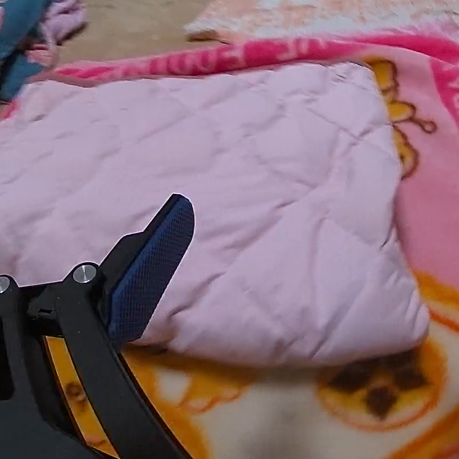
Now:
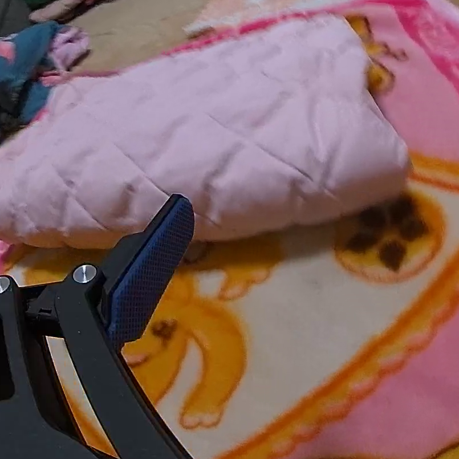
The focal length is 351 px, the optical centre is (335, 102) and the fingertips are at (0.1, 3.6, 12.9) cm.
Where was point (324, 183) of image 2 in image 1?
[317, 349]
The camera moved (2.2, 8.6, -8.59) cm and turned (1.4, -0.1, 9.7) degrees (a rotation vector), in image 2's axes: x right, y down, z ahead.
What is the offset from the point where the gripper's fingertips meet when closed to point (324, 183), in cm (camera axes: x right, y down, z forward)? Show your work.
Match in image 1: (317, 349)
Lens distortion: too large to triangulate
Estimated depth ≈ 24.9 cm
Right of the camera = (x − centre x) × depth / focal length = (324 − 335) × 24.9 / 351 = -0.8 cm
Down from the camera = (y − centre y) × depth / focal length = (183 − 102) × 24.9 / 351 = 5.7 cm
Offset = (right, down, depth) − fingertips = (-0.8, 5.7, 24.9) − (0.1, 3.6, 12.9) = (-0.9, 2.1, 12.0) cm
Between the fingers? no
